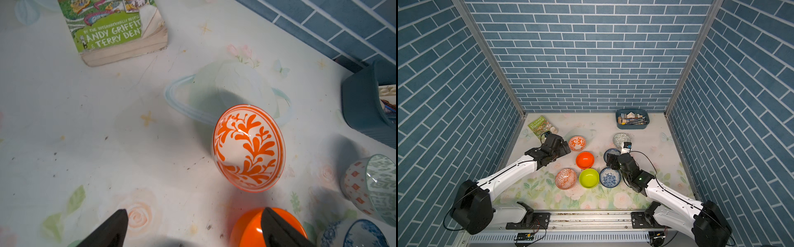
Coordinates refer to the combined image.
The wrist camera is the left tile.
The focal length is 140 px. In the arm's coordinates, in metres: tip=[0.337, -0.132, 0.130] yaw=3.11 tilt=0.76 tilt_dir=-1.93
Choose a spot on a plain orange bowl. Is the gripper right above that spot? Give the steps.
Plain orange bowl: pixel (244, 233)
Going straight down, the gripper lands at: (169, 187)
Error right in the picture: about 0.086 m
Error up in the picture: about -0.046 m
Picture right, in the arm's axes = (cos(yaw), sin(yaw)) = (cos(3.11), sin(3.11)) = (-1.000, 0.032)
Picture up, in the arm's axes = (-sin(yaw), cos(yaw)) = (-0.032, -1.000)
Move = error right * picture right + error up * picture up = 0.086 * (-1.000, 0.032) + (-0.046) * (-0.032, -1.000) = (-0.085, 0.049) m
Target = tip + move = (0.337, -0.132) + (-0.085, 0.049) = (0.252, -0.083) m
Distance to move = sqrt((-0.085)^2 + 0.049^2) = 0.098 m
Lined up (within 0.02 m)? 0.098 >= 0.02, so no
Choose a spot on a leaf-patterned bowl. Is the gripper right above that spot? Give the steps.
Leaf-patterned bowl: pixel (248, 148)
Going straight down, the gripper lands at: (169, 187)
Error right in the picture: about 0.128 m
Error up in the picture: about 0.057 m
Picture right, in the arm's axes = (cos(yaw), sin(yaw)) = (cos(3.11), sin(3.11)) = (-1.000, 0.032)
Picture up, in the arm's axes = (-sin(yaw), cos(yaw)) = (-0.032, -1.000)
Move = error right * picture right + error up * picture up = 0.128 * (-1.000, 0.032) + 0.057 * (-0.032, -1.000) = (-0.130, -0.053) m
Target = tip + move = (0.337, -0.132) + (-0.130, -0.053) = (0.207, -0.185) m
Distance to move = sqrt((-0.130)^2 + (-0.053)^2) = 0.140 m
Lined up (within 0.02 m)? 0.140 >= 0.02, so no
